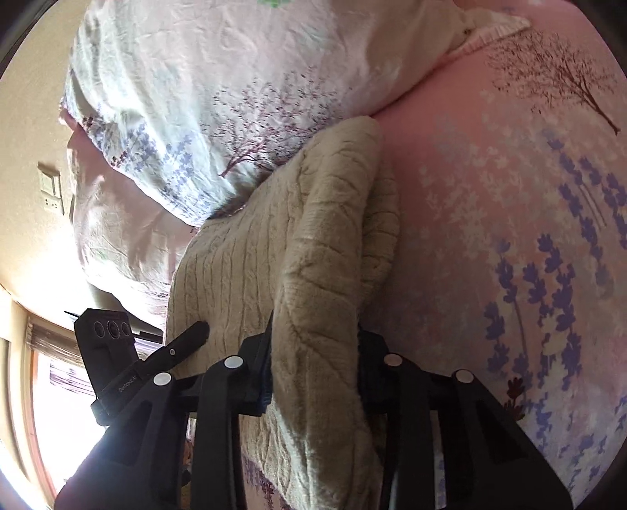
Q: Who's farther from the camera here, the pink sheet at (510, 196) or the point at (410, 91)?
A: The point at (410, 91) is further.
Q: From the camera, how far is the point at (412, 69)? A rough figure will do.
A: The point at (412, 69) sits about 13 cm away.
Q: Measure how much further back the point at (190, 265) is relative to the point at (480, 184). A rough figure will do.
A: Around 12 cm, I think.
